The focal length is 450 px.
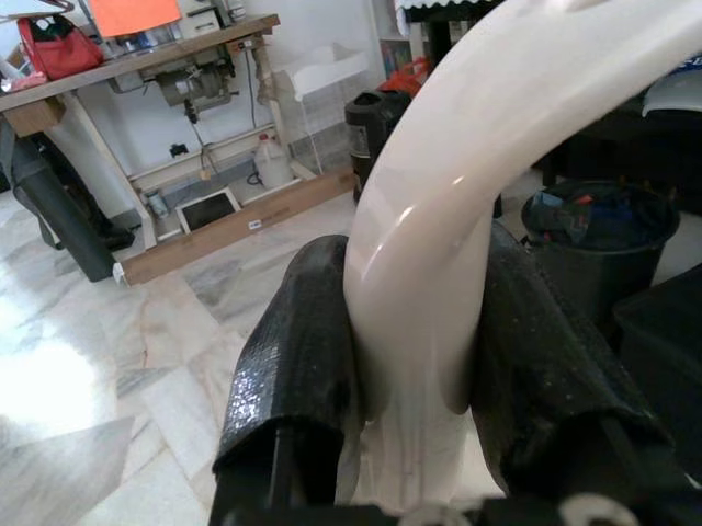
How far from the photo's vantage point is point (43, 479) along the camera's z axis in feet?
3.379

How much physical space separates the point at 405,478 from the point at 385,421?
0.016m

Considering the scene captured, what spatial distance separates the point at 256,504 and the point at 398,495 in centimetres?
2.8

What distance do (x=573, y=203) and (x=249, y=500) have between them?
3.310 ft

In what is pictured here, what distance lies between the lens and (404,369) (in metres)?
0.067

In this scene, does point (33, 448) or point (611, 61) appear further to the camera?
point (33, 448)

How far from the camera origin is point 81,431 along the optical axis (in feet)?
3.666

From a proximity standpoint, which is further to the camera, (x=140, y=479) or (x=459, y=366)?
(x=140, y=479)

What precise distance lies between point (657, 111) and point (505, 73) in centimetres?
95.7

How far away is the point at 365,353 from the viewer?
0.229 ft

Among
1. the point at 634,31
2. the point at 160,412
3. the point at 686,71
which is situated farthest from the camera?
the point at 160,412

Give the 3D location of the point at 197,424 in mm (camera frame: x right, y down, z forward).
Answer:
(-364, 397, 1048)

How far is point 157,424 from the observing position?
1078mm

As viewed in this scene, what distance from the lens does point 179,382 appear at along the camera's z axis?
1.172 meters

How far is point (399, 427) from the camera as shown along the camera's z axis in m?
0.077

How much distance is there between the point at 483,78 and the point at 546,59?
11 millimetres

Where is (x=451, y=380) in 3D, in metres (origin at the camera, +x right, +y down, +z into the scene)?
(0.016, 0.019, 0.070)

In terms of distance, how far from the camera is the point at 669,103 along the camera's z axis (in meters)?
0.814

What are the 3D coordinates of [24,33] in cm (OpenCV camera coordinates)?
(-100.3, -68.5, 136.8)

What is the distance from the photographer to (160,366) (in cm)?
124.1

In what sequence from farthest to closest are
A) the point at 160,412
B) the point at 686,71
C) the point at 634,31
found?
the point at 160,412 → the point at 686,71 → the point at 634,31

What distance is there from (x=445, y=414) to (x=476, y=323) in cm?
1.9

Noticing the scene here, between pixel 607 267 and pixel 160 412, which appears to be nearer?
pixel 607 267
